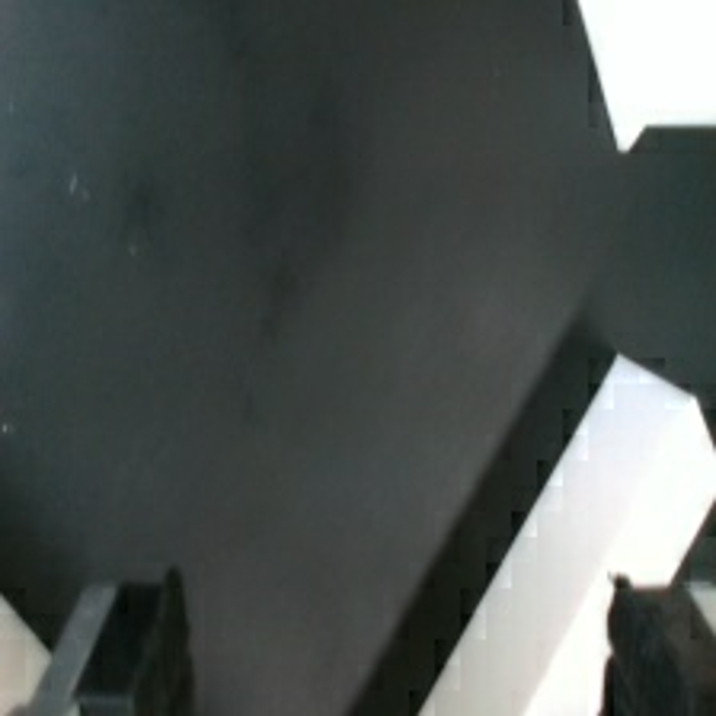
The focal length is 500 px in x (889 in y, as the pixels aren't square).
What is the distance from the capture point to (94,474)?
5.18 inches

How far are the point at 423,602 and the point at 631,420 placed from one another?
0.072 m

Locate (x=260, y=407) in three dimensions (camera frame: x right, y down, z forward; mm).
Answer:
(-29, 9, 141)

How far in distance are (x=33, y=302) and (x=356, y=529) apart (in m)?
0.091

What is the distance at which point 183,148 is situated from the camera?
5.00 inches

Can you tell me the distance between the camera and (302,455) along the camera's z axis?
146 millimetres

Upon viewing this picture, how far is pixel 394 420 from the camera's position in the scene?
0.152 metres

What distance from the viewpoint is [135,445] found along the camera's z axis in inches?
5.25

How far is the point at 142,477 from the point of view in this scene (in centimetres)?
13.5

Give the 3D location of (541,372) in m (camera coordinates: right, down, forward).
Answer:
(0.058, 0.004, 0.164)

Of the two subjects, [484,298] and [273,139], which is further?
[484,298]

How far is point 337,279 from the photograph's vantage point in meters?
0.142

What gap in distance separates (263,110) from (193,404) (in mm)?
48

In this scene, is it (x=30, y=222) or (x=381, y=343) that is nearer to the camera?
(x=30, y=222)

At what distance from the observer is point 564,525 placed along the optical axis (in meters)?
0.158

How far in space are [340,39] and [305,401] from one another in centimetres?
5.6

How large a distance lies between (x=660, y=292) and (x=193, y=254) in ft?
0.494

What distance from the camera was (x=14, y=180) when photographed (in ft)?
0.387

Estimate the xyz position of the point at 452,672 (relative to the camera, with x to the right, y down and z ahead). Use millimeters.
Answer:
(29, 59, 166)

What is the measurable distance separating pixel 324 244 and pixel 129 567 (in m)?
0.072

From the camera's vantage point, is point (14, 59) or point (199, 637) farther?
point (199, 637)
